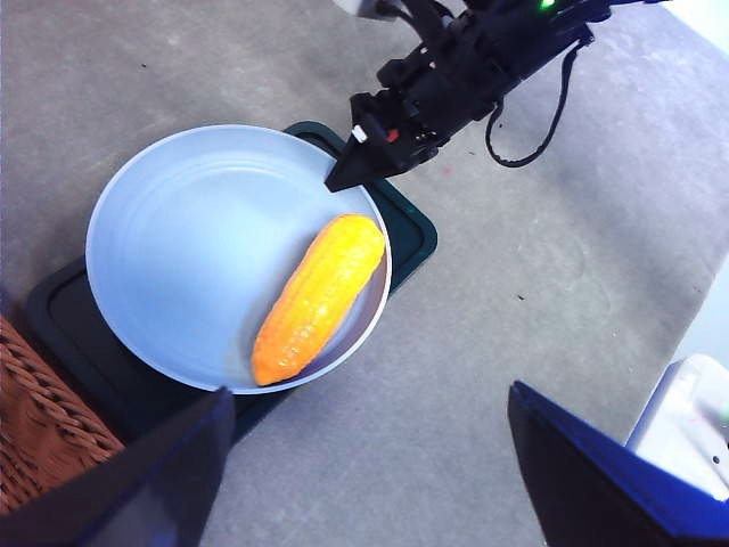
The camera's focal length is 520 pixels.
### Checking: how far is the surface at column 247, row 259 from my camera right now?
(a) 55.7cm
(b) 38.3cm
b

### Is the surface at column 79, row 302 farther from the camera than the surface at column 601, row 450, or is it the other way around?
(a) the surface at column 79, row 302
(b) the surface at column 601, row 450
a

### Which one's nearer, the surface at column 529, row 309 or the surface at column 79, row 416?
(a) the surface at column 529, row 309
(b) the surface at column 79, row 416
b

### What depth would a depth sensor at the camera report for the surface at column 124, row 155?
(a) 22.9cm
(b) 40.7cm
b

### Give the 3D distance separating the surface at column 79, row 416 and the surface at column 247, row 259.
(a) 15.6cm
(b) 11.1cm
a

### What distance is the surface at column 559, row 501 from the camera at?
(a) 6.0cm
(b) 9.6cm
b

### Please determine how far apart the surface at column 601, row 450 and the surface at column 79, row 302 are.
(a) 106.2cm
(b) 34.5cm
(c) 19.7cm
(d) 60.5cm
b

